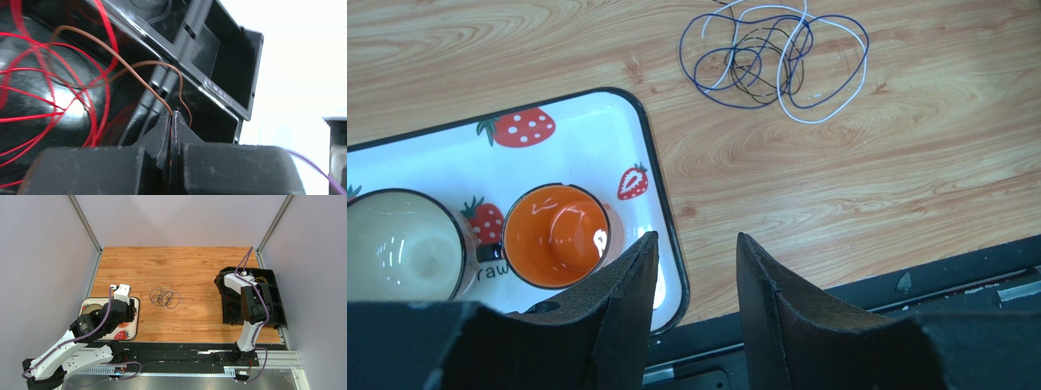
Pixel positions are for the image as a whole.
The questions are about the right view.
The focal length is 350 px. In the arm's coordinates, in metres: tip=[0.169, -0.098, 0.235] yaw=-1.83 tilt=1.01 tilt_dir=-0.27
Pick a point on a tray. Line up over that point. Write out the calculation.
Tray: at (591, 122)
Where the gripper would land: (693, 245)
Offset right in the image ≈ -0.113 m
Offset up in the image ≈ 0.131 m
Image right, in the arm's axes = (cos(yaw), sin(yaw)) = (cos(-1.83), sin(-1.83)) = (-0.256, -0.967)
Image up, in the arm's axes = (-sin(yaw), cos(yaw)) = (0.967, -0.256)
Move = offset right × image right + offset up × image up = -0.113 × (-0.256, -0.967) + 0.131 × (0.967, -0.256) = (0.156, 0.076) m
Goal = tip + move = (0.169, -0.098) + (0.156, 0.076) = (0.325, -0.022) m
Distance to move = √(0.156² + 0.076²) = 0.174 m
Already lined up (within 0.02 m)? 0.174 ≥ 0.02, so no
